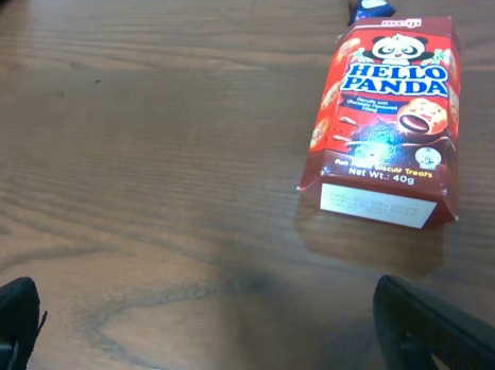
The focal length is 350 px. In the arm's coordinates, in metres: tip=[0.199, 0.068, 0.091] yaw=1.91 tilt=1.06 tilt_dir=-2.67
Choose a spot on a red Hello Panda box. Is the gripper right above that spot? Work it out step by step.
Red Hello Panda box: pixel (379, 177)
Going straight down, the gripper lands at: (245, 358)
Error right in the picture ~ 0.077 m
Error up in the picture ~ 0.074 m
Picture right, in the arm's axes = (cos(yaw), sin(yaw)) = (cos(1.91), sin(1.91)) = (-0.333, 0.943)
Picture up, in the arm's axes = (-sin(yaw), cos(yaw)) = (-0.943, -0.333)
Move = error right * picture right + error up * picture up = 0.077 * (-0.333, 0.943) + 0.074 * (-0.943, -0.333) = (-0.095, 0.048) m
Goal = tip + move = (0.199, 0.068) + (-0.095, 0.048) = (0.104, 0.116) m
Distance to move = sqrt((-0.095)**2 + 0.048**2) = 0.106 m
Lined up (within 0.02 m)? 0.106 >= 0.02, so no
